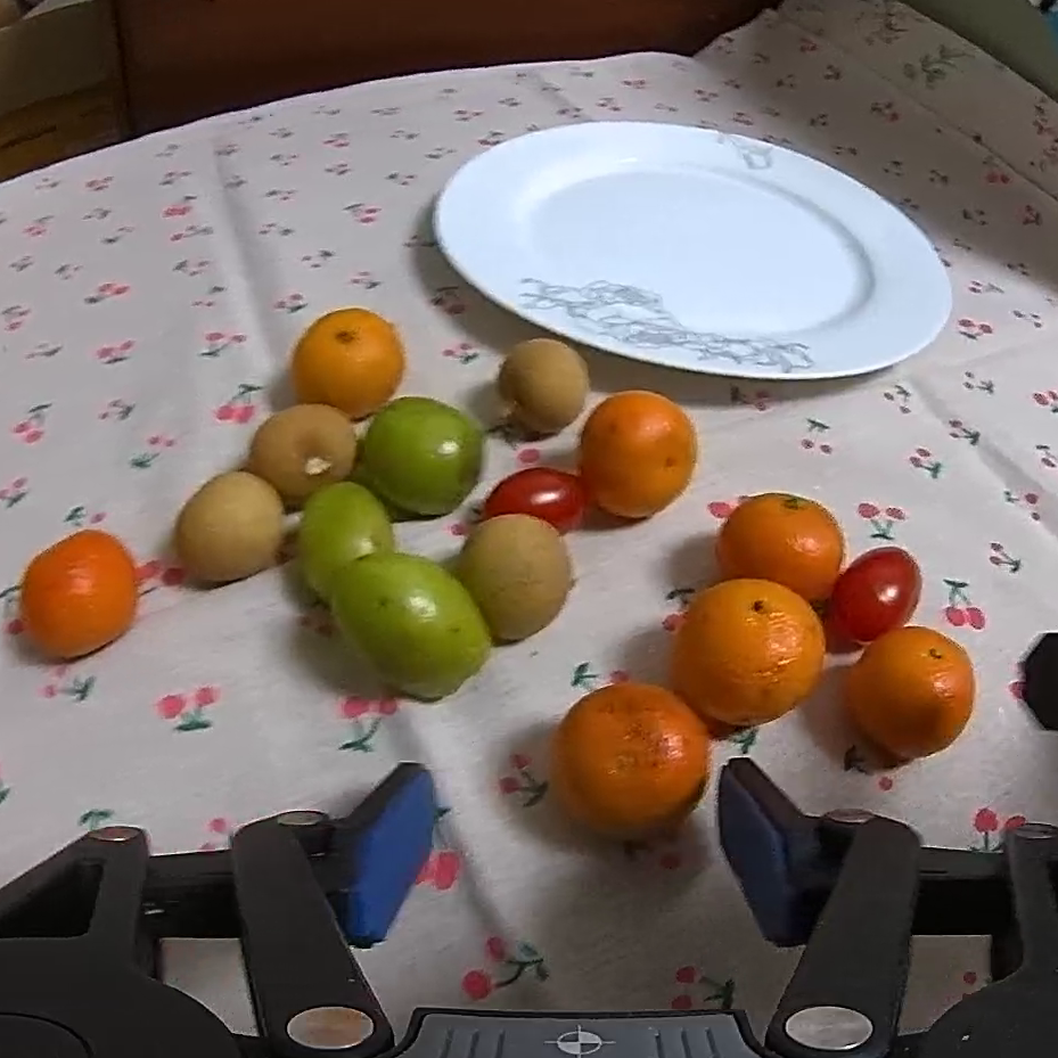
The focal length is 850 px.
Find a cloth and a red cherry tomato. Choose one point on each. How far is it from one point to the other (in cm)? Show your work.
Cloth: at (57, 351), depth ≈ 26.1 cm
Red cherry tomato: at (551, 494), depth ≈ 21.4 cm
Difference across the image ≈ 19.4 cm
Depth difference = 26.1 - 21.4 = 4.7 cm
Total distance = √(difference across the image² + depth difference²) = √(19.4² + 4.7²) = 20.0 cm
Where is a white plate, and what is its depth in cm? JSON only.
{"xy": [683, 247], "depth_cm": 31.9}
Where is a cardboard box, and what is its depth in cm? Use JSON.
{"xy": [32, 42], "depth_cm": 42.7}
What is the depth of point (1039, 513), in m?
0.245
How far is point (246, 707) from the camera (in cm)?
18.4
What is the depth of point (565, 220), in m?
0.325
